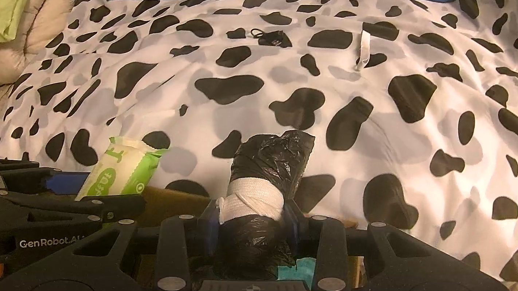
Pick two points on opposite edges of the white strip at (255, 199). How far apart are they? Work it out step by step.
Physical size ≈ 3.2 cm
Edges: (216, 202), (283, 197)
Apparent size = √((283 − 216)² + (202 − 197)²) = 67 px
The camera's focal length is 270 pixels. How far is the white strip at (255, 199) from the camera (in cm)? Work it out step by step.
Distance from the camera = focal length × physical size / apparent size = 270 × 3.2 / 67 = 12.9 cm
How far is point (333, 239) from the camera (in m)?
0.08
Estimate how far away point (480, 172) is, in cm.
23.9
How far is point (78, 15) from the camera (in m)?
0.67
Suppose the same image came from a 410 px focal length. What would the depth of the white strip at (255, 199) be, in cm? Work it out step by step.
Distance from the camera = focal length × physical size / apparent size = 410 × 3.2 / 67 = 19.6 cm
